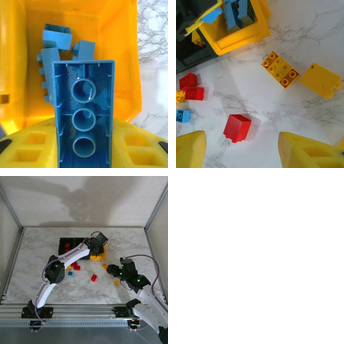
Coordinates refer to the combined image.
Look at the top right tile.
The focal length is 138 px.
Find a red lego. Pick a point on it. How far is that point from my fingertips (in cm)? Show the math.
Where the fingertips would meet: at (242, 138), depth ≈ 9.3 cm
Red lego: at (237, 127), depth ≈ 23.6 cm
Forward = object depth − fingertip depth = 23.6 − 9.3 = 14.3 cm
Right of the fingertips ≈ -0.7 cm
Down from the fingertips ≈ 3.7 cm
Straight-line distance = √(forward² + right² + down²) = √(14.3² + (-0.7)² + 3.7²) = 14.8 cm
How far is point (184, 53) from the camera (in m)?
0.358
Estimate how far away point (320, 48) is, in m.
0.211
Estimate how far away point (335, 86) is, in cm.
17.2
